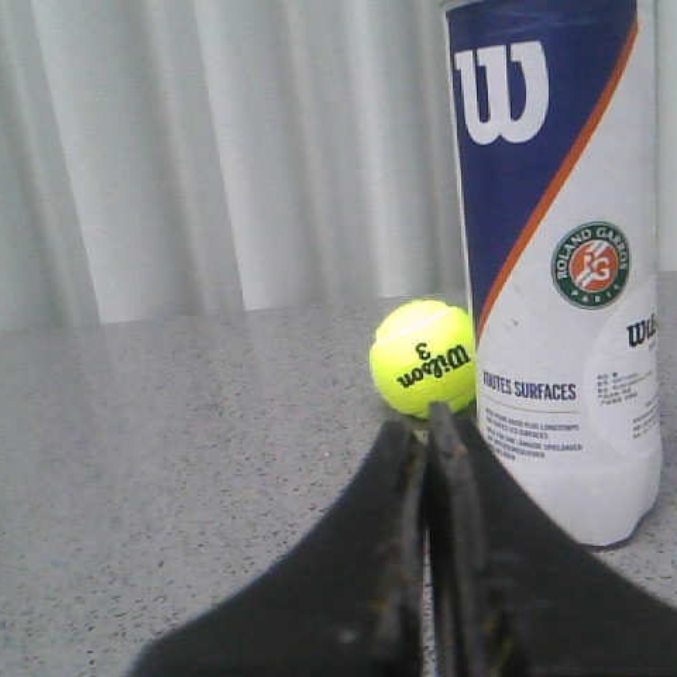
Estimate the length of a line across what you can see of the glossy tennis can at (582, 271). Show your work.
Actual size ≈ 6.7 cm
Edge pixels: (467, 273), (654, 270)
Apparent size = √((654 − 467)² + (273 − 270)²) = 187 px
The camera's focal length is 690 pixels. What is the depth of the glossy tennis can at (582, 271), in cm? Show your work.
Depth = focal length × actual size / apparent size = 690 × 6.7 / 187 = 24.7 cm
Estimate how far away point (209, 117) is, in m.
0.65
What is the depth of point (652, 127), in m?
0.24
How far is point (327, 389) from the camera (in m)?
0.46
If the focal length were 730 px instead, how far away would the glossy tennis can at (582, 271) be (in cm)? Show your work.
Depth = focal length × actual size / apparent size = 730 × 6.7 / 187 = 26.2 cm
